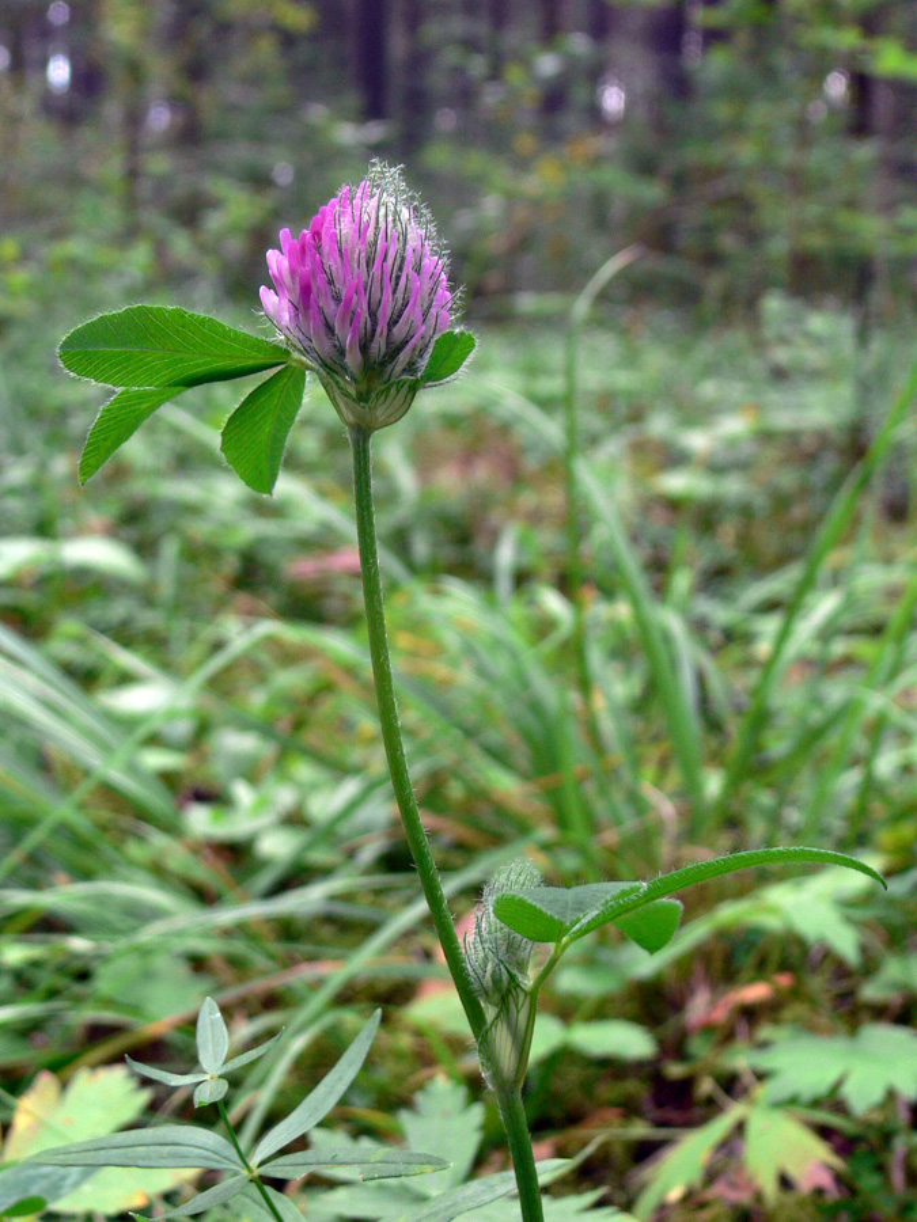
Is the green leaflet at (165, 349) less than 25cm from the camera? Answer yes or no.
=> Yes.
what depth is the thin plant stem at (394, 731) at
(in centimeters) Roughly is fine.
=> 14
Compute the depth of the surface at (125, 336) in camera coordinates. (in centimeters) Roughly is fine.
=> 14
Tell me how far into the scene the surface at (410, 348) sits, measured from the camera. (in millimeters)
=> 137
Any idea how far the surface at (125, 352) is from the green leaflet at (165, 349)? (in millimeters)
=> 5
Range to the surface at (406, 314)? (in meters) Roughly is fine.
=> 0.14
